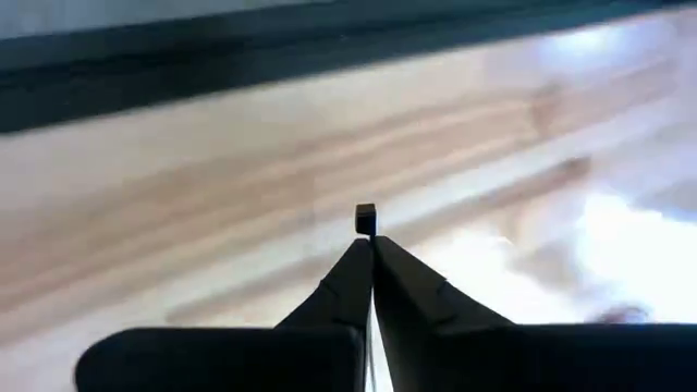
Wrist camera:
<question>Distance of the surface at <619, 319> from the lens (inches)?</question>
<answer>12.2 in</answer>
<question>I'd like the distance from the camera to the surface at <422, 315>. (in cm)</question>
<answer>6.2 cm</answer>
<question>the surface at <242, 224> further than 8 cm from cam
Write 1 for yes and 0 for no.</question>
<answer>1</answer>
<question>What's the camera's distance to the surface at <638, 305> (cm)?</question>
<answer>31.9 cm</answer>
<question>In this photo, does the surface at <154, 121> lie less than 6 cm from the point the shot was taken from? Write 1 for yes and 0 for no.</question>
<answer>0</answer>
